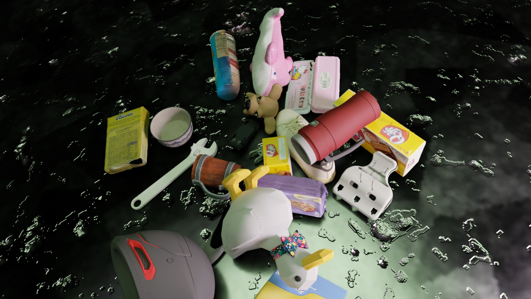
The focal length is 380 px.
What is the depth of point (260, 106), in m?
0.976
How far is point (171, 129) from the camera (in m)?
1.027
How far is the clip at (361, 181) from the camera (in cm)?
90.8
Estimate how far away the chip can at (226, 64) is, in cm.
115.3
